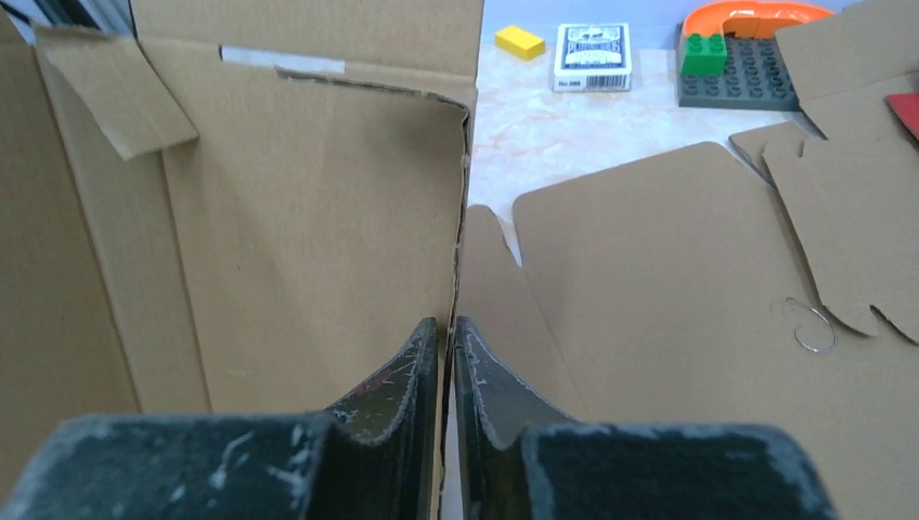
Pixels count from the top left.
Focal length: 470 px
Question: Suppose the right side of the image were blacked out. Would the part of the cardboard seen at (664, 268) be hidden? Answer in JSON.
Answer: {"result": "yes"}

Question: Suppose the image were accidentally flipped left-to-right. On which side of centre would the cardboard seen at (664, 268) then be, right or left? Answer in JSON.
Answer: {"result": "left"}

